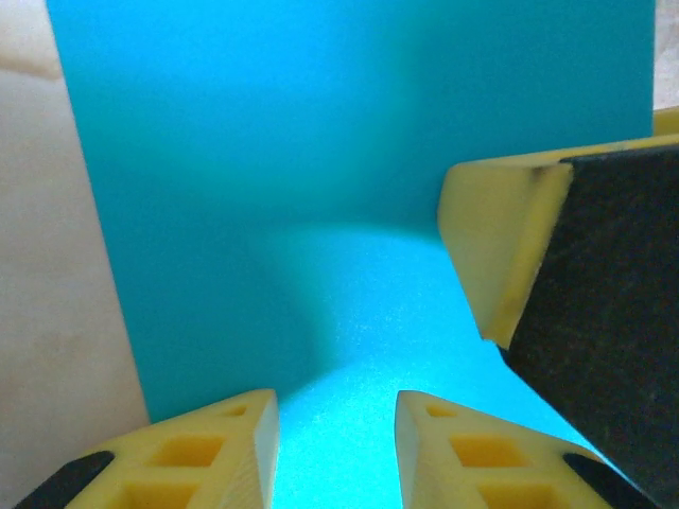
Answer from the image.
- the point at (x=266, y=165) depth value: 3 inches
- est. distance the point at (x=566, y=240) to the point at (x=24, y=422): 3 inches
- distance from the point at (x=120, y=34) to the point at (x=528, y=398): 6 inches
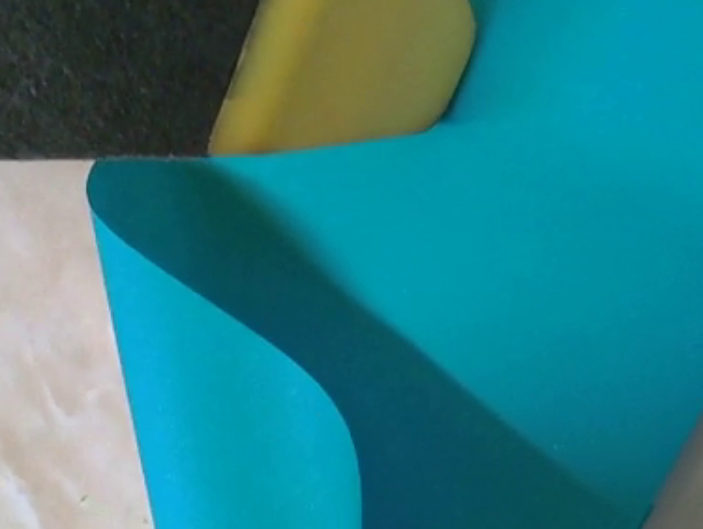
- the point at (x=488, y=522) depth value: 4 inches
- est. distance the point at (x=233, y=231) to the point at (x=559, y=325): 2 inches
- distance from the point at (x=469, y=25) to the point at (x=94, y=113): 2 inches
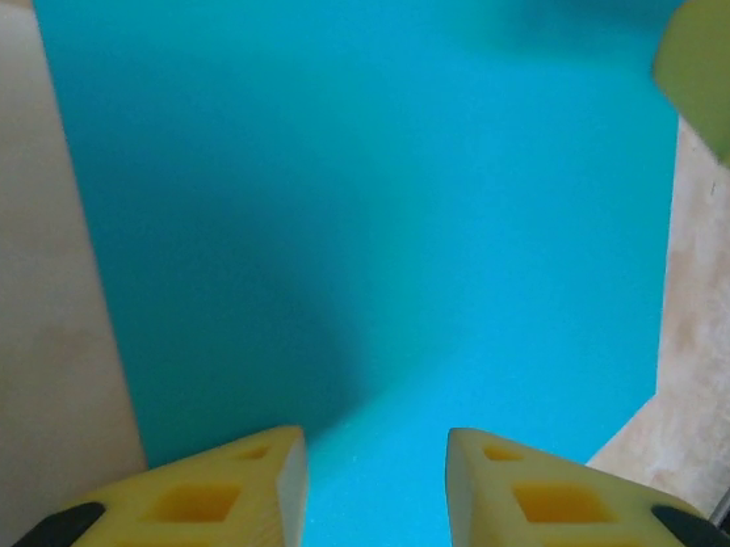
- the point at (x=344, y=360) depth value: 4 inches
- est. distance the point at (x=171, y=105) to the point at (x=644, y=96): 6 inches
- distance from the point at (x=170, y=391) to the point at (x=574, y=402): 5 inches
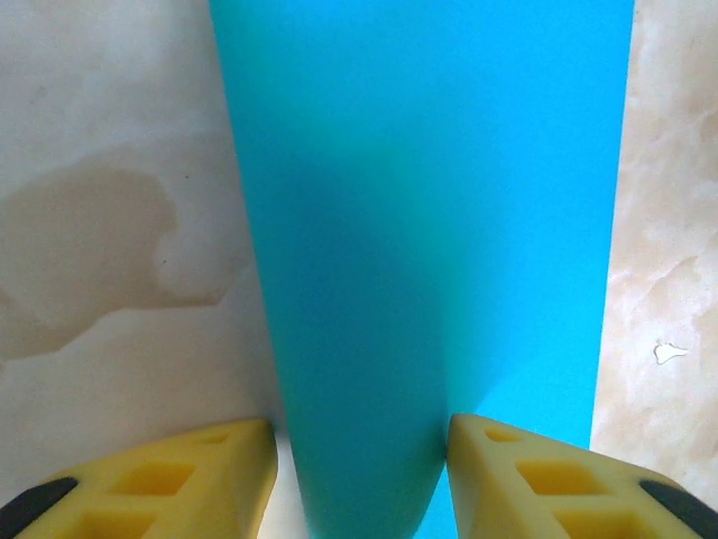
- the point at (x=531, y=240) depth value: 4 inches
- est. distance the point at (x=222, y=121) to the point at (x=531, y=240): 3 inches
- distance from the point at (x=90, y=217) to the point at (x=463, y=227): 3 inches
